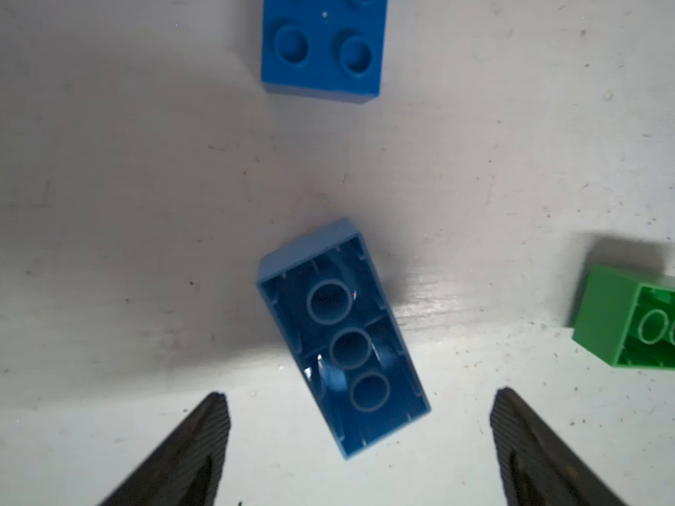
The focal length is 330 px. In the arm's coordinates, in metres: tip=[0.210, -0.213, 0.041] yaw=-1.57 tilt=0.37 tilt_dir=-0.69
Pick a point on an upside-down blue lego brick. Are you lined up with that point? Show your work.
Upside-down blue lego brick: at (341, 336)
Going straight down, the gripper lands at: (348, 379)
Gap right in the image: about -0.001 m
Gap up in the image: about 0.012 m
Image right, in the arm's axes = (cos(yaw), sin(yaw)) = (cos(-1.57), sin(-1.57)) = (0.001, -1.000)
Image up, in the arm's axes = (-sin(yaw), cos(yaw)) = (1.000, 0.001)
Move = gap right * image right + gap up * image up = -0.001 * (0.001, -1.000) + 0.012 * (1.000, 0.001) = (0.012, 0.001) m
New position = tip + move = (0.210, -0.213) + (0.012, 0.001) = (0.222, -0.212) m
Length of the move = sqrt(0.012^2 + 0.001^2) = 0.012 m
Lined up (within 0.02 m)? 0.012 < 0.02, so yes
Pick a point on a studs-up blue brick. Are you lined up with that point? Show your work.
Studs-up blue brick: at (323, 13)
Going straight down, the gripper lands at: (348, 379)
Gap right in the image: about -0.006 m
Gap up in the image: about 0.100 m
Image right, in the arm's axes = (cos(yaw), sin(yaw)) = (cos(-1.57), sin(-1.57)) = (0.001, -1.000)
Image up, in the arm's axes = (-sin(yaw), cos(yaw)) = (1.000, 0.001)
Move = gap right * image right + gap up * image up = -0.006 * (0.001, -1.000) + 0.100 * (1.000, 0.001) = (0.100, 0.006) m
New position = tip + move = (0.210, -0.213) + (0.100, 0.006) = (0.310, -0.207) m
Length of the move = sqrt(0.100^2 + 0.006^2) = 0.100 m
Lined up (within 0.02 m)? 0.100 >= 0.02, so no
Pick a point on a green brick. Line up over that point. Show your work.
Green brick: at (643, 321)
Going straight down, the gripper lands at: (348, 379)
Gap right in the image: about 0.112 m
Gap up in the image: about 0.008 m
Image right, in the arm's axes = (cos(yaw), sin(yaw)) = (cos(-1.57), sin(-1.57)) = (0.001, -1.000)
Image up, in the arm's axes = (-sin(yaw), cos(yaw)) = (1.000, 0.001)
Move = gap right * image right + gap up * image up = 0.112 * (0.001, -1.000) + 0.008 * (1.000, 0.001) = (0.008, -0.112) m
New position = tip + move = (0.210, -0.213) + (0.008, -0.112) = (0.218, -0.325) m
Length of the move = sqrt(0.008^2 + (-0.112)^2) = 0.112 m
Lined up to begin with (within 0.02 m)? 0.112 >= 0.02, so no
